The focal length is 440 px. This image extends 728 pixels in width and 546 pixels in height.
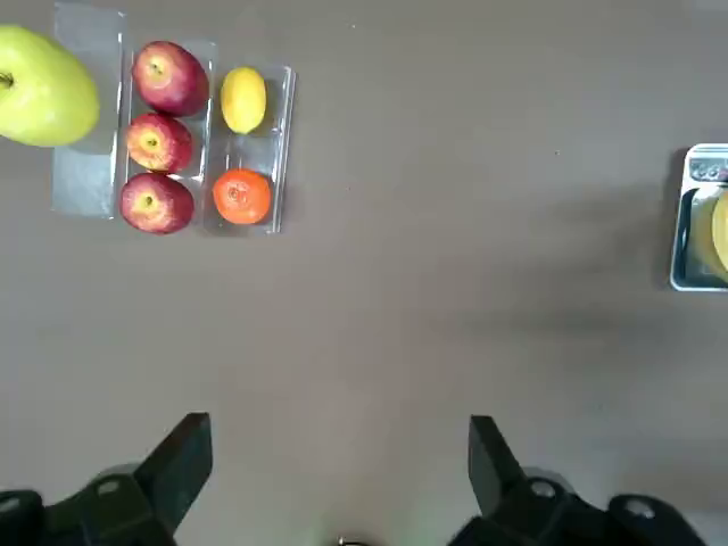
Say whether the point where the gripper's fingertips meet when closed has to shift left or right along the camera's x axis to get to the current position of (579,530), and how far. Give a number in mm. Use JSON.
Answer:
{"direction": "right", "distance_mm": 52}

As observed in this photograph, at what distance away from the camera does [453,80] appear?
2.029ft

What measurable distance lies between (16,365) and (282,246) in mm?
486

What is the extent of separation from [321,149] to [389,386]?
0.373 meters

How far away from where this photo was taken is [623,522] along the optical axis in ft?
0.285

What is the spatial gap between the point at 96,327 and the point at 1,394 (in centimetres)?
20.6

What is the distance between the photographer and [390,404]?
27.36 inches

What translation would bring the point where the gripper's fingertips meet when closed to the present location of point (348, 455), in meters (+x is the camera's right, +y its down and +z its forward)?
(-0.020, 0.234, 0.555)

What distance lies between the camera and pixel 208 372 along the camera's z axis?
0.700 meters

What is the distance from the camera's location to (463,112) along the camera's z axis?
62.5cm

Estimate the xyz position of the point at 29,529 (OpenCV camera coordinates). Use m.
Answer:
(-0.069, 0.051, 0.090)

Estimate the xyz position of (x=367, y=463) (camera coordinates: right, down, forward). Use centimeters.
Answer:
(0.3, 29.8, 71.1)

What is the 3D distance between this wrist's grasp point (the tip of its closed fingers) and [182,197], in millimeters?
506

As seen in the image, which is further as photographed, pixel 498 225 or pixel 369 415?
pixel 369 415

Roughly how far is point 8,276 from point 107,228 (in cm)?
18.5

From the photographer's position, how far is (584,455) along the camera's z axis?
693mm

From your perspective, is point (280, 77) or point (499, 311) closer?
point (280, 77)

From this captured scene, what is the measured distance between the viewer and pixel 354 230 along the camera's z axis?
65.7cm

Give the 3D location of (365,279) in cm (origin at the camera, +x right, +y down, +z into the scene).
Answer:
(0.0, 0.0, 66.7)

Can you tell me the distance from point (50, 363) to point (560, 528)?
0.837 m

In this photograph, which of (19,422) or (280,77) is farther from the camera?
(19,422)

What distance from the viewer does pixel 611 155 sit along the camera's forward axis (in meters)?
0.625

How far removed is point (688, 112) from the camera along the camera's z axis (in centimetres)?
61.1

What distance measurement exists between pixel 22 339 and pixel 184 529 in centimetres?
41.3

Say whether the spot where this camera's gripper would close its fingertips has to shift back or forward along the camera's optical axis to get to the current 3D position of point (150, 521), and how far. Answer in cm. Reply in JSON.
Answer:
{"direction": "back", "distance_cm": 7.7}
